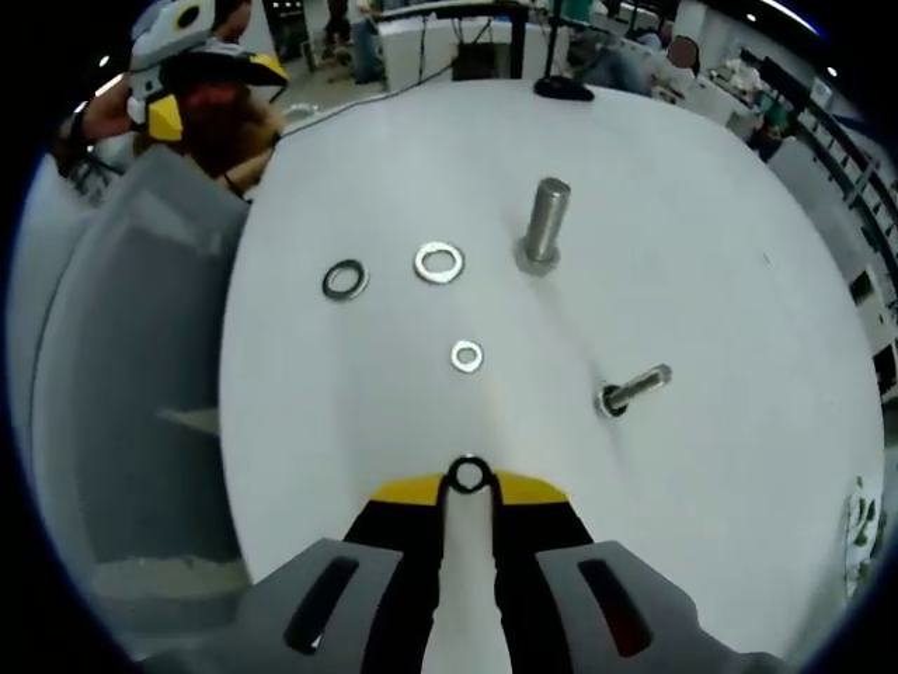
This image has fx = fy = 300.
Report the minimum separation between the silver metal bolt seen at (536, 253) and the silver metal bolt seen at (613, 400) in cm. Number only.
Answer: 8.5
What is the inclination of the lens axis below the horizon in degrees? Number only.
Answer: 65
